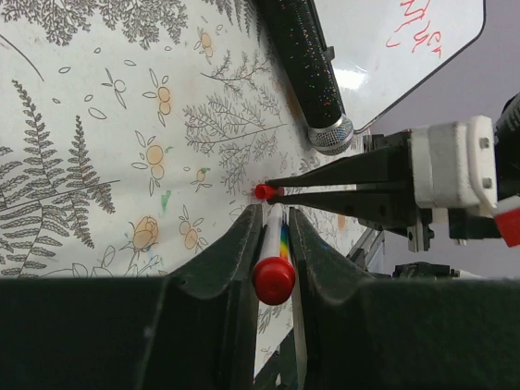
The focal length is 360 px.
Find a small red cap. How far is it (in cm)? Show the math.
Pixel: (274, 276)
Edge pixels: (274, 257), (274, 304)
Size in the image = 304 - 257 = 47 px
Actual size ≈ 1.1 cm
Distance from the camera = focal length · actual size / size in the image = 360 · 1.1 / 47 = 8.4 cm
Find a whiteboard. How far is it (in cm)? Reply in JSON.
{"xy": [402, 8], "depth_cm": 42.7}
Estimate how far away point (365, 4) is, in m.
0.394
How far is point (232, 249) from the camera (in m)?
0.095
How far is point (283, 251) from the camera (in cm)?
9.8
